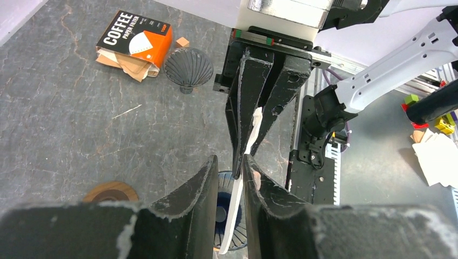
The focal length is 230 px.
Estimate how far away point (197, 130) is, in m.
0.540
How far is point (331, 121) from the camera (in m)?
0.498
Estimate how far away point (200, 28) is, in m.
0.681
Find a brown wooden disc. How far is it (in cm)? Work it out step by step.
Location: (112, 191)
Edges: (89, 191), (134, 191)
Apparent size = 134 − 89 = 45 px
Real size ≈ 7.9 cm
Distance from the camera = focal length × real size / apparent size = 230 × 7.9 / 45 = 40.4 cm
